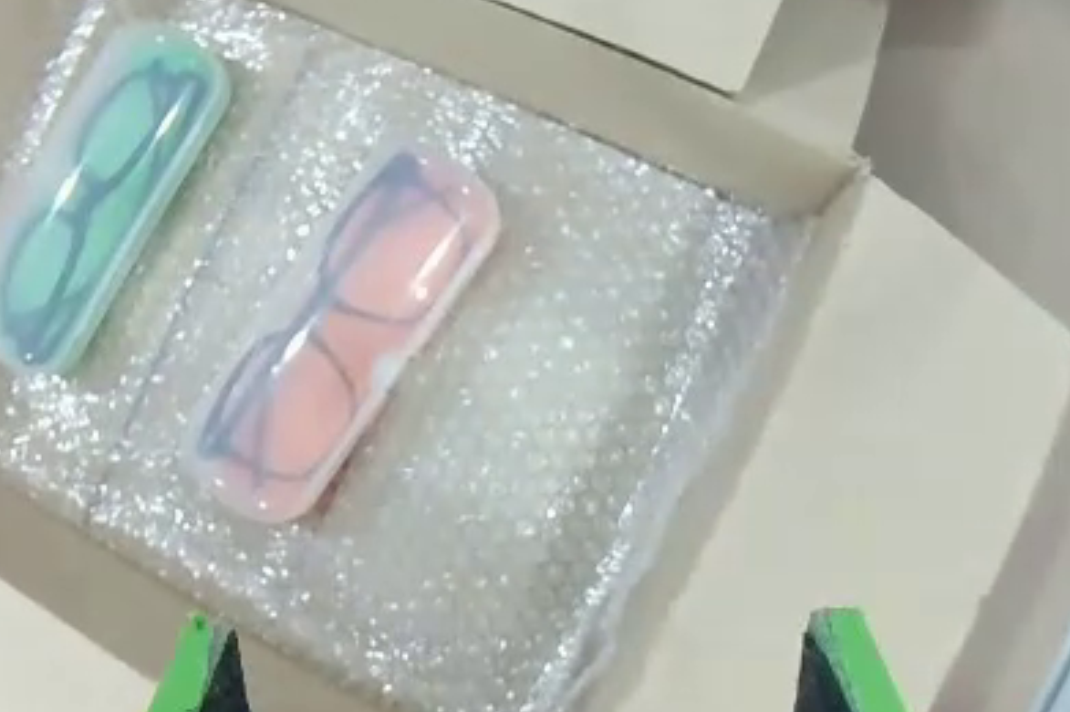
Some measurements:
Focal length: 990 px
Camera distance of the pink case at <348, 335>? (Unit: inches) Approximately 16.1 inches
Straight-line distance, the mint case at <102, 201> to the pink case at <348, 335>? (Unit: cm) Approximately 13.3 centimeters
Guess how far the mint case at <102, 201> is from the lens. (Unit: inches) Approximately 16.7 inches
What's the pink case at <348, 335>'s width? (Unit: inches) Approximately 2.1 inches
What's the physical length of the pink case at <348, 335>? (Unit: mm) Approximately 174 millimeters
